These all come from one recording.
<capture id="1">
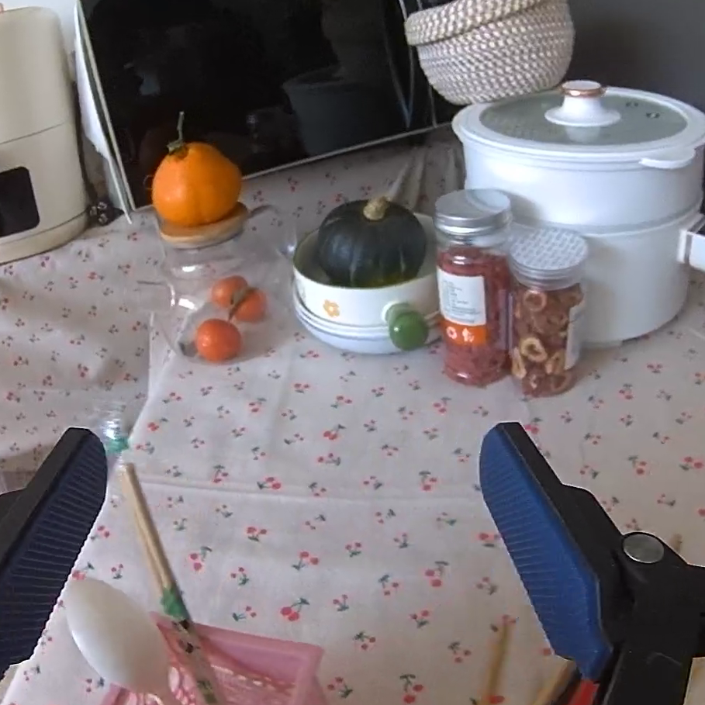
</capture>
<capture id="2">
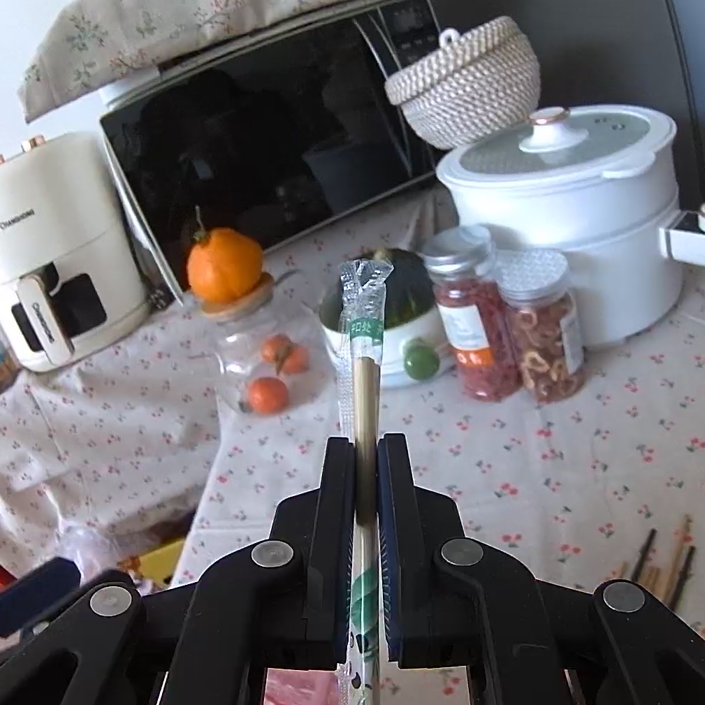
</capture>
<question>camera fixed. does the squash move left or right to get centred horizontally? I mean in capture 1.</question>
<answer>right</answer>
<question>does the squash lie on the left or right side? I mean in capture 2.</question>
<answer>left</answer>
